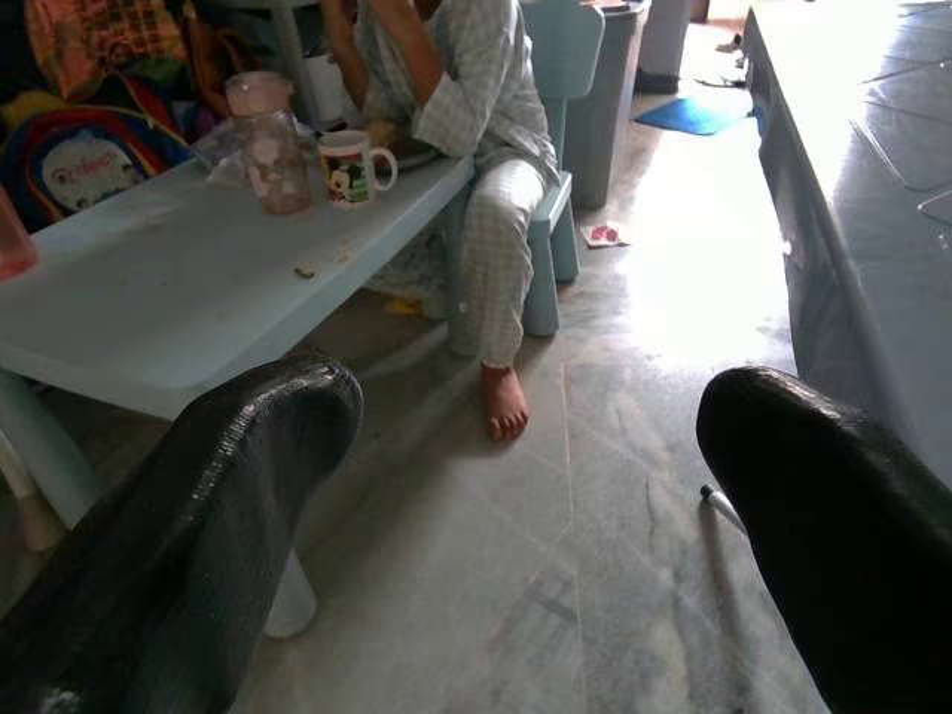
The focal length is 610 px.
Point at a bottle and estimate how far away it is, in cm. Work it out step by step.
Location: (259, 95)
Edge pixels: (256, 72), (280, 213)
Span in pixels = sqrt((280 - 256)**2 + (213 - 72)**2) = 143 px
Actual span ~ 19.6 cm
Depth = focal length * actual span / span in pixels = 610 * 19.6 / 143 = 83.6 cm
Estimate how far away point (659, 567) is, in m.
0.968
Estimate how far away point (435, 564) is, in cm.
99.2
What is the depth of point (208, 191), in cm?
102.1
